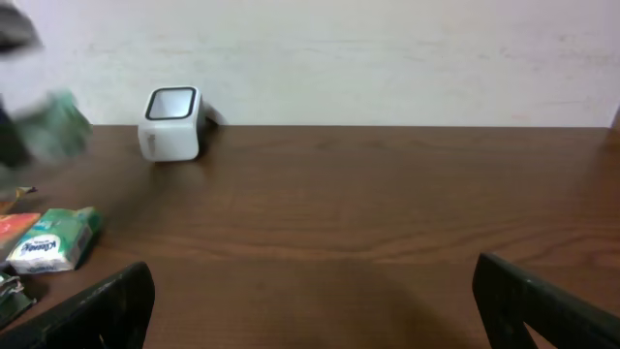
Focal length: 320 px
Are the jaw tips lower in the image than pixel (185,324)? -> no
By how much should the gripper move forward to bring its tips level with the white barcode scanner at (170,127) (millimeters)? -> 380
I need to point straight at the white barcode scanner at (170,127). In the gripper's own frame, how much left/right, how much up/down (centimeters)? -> left by 20.6 and down by 6.1
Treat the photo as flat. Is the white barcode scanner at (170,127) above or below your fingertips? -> above
